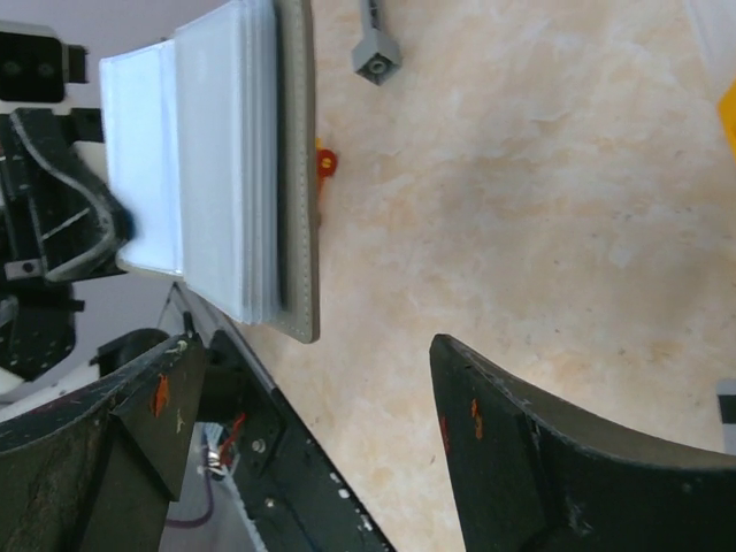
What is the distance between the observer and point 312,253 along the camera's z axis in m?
0.144

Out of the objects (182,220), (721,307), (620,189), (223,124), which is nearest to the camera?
(223,124)

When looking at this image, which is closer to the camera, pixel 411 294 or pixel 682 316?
pixel 682 316

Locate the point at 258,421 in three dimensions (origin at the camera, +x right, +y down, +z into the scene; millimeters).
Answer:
(-113, 149, 501)

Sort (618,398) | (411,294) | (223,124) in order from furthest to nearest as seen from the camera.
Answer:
(411,294) > (618,398) > (223,124)

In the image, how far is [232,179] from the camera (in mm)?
145

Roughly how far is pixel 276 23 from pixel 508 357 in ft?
0.813

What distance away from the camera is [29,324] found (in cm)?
34.8

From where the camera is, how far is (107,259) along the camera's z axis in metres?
0.251

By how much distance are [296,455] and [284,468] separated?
2.1 cm

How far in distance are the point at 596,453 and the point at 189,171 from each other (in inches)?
6.03

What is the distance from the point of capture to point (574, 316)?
11.58 inches

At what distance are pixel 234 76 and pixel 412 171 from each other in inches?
11.61

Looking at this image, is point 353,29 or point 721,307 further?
point 353,29

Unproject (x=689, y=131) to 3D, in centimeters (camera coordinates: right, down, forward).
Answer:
(16.5, -7.5, 27.0)

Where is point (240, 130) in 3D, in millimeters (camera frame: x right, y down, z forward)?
(-36, -41, 137)

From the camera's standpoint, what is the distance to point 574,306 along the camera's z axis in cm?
29.6

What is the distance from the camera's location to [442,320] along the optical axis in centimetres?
36.4

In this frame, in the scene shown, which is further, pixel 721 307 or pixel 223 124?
pixel 721 307

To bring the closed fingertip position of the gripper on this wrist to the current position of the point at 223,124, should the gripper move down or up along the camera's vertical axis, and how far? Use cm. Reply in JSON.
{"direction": "up", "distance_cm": 6.7}

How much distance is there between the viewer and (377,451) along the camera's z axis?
384mm

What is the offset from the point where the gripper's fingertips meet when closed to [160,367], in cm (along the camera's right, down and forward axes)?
(-3.2, 0.0, -3.5)

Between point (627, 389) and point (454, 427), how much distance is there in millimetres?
179

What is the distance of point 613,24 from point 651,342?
193 millimetres

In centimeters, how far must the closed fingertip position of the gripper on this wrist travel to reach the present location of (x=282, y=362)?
37.2

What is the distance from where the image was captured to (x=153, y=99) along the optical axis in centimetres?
19.5

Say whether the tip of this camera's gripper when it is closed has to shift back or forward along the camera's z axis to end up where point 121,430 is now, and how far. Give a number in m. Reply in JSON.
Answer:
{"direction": "back", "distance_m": 0.058}
